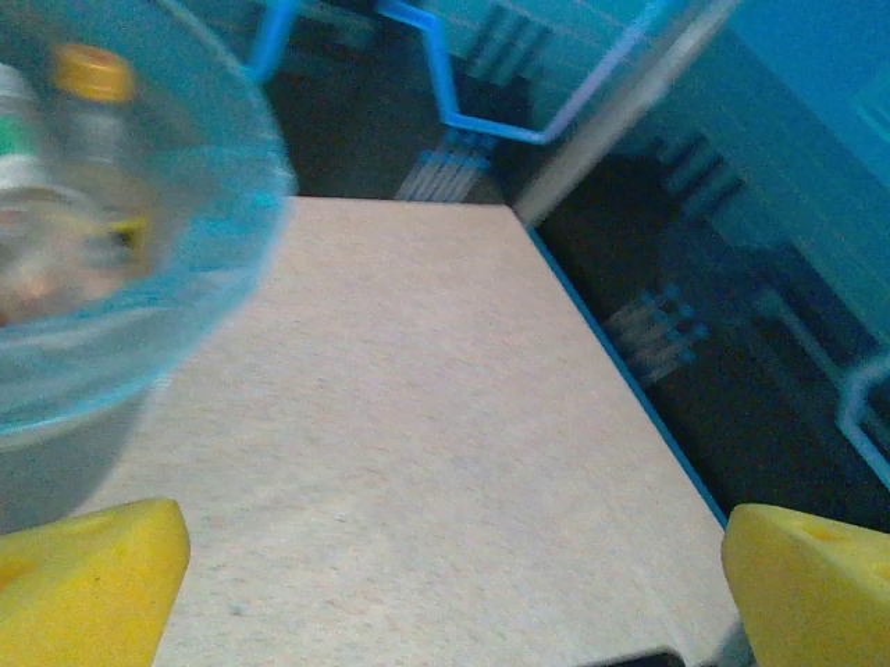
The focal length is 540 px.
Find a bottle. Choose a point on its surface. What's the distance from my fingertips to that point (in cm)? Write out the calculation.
Where the fingertips would meet: at (452, 531), depth ≈ 9.3 cm
Bottle: at (93, 79), depth ≈ 27.4 cm
Ahead = object depth - fingertip depth = 27.4 - 9.3 = 18.1 cm
Right of the fingertips ≈ -18.1 cm
Down from the fingertips ≈ -16.4 cm
Total distance = √(ahead² + right² + down²) = √(18.1² + (-18.1)² + (-16.4)²) = 30.4 cm
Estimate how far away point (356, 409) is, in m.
0.551
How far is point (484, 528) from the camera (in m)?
0.551
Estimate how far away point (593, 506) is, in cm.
65.5
